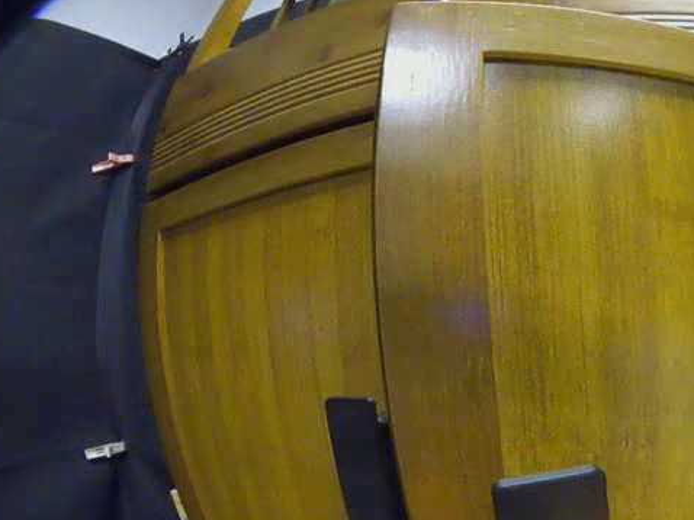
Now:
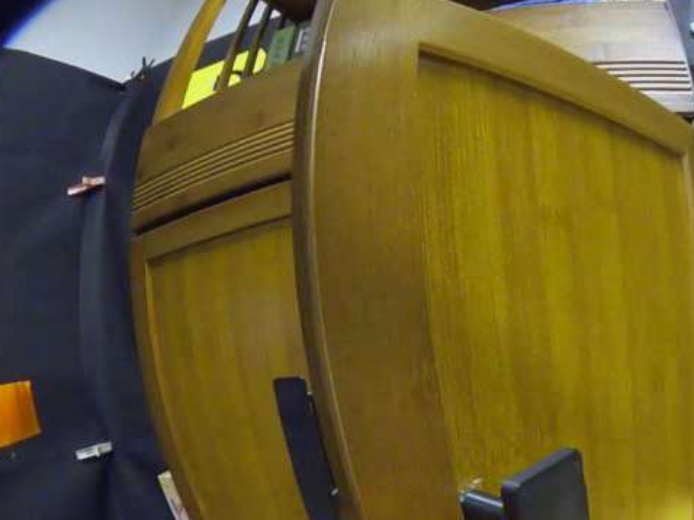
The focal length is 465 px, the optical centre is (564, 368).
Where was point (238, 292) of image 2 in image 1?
[277, 271]
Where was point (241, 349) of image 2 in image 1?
[276, 342]
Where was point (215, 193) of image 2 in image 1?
[255, 142]
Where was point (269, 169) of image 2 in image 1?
[328, 111]
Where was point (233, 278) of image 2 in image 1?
[270, 251]
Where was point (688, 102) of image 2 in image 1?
out of view
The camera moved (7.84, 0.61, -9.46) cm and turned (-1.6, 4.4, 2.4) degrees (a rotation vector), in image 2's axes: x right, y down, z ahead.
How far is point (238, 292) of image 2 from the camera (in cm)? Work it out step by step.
Match in image 1: (277, 271)
Lens distortion: too large to triangulate
Estimated depth ≈ 32.7 cm
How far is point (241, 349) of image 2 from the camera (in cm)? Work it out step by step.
Match in image 1: (276, 342)
Lens distortion: too large to triangulate
Estimated depth ≈ 33.8 cm
